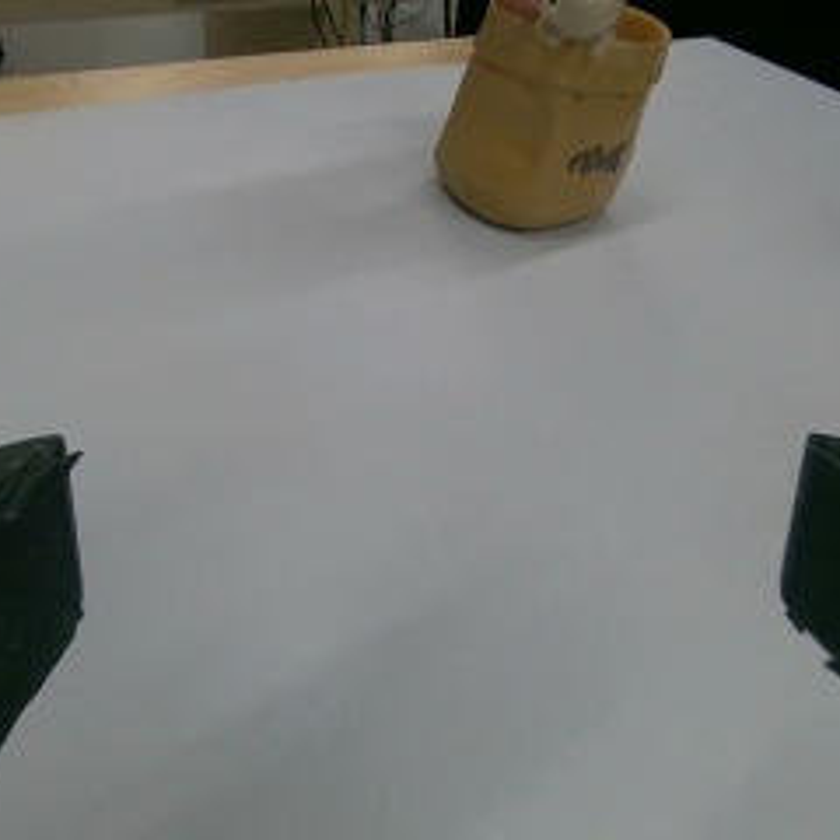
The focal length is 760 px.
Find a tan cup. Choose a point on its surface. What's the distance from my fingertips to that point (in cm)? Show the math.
Where the fingertips would meet: pixel (415, 471), depth ~ 11.4 cm
Tan cup: pixel (554, 117), depth ~ 29.1 cm
Forward = object depth - fingertip depth = 29.1 - 11.4 = 17.7 cm
Right of the fingertips ~ 6.9 cm
Down from the fingertips ~ -12.4 cm
Total distance = sqrt(forward**2 + right**2 + down**2) = sqrt(17.7**2 + 6.9**2 + (-12.4)**2) = 22.7 cm
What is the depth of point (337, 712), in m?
0.159
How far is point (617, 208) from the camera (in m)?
0.359
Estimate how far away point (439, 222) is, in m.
0.323
